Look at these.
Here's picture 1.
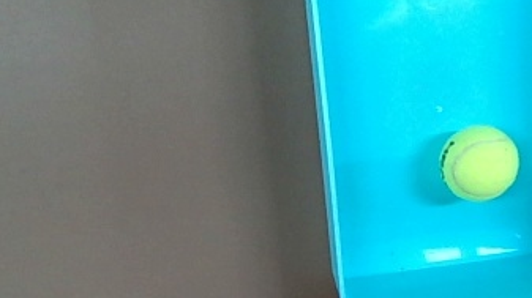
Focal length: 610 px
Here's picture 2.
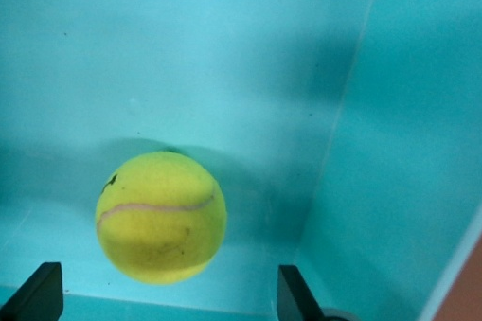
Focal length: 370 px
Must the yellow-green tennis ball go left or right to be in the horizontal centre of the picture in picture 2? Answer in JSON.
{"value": "right"}
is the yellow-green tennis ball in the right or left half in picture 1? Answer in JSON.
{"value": "right"}
